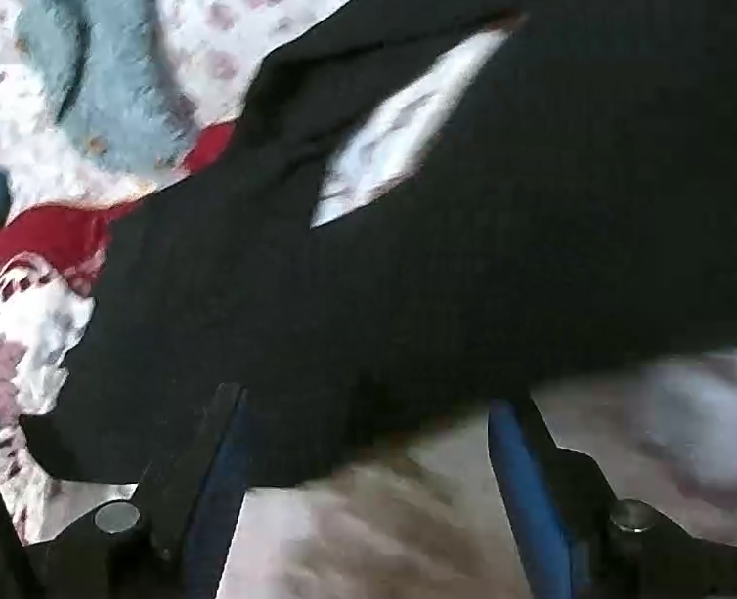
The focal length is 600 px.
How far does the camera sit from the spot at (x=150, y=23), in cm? about 52.2 centimeters
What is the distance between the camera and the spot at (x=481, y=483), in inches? about 6.3 inches
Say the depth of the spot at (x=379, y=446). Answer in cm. about 19.3 centimeters
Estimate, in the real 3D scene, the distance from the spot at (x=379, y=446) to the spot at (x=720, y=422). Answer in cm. about 10.8 centimeters
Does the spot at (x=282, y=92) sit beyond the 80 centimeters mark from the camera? no
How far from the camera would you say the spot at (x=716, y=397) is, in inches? about 4.7 inches
